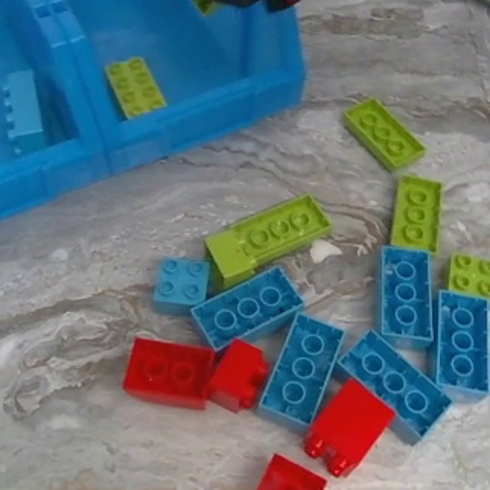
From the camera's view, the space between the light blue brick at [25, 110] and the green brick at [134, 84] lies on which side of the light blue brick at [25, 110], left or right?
right

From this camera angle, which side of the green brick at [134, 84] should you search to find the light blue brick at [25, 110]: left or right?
left

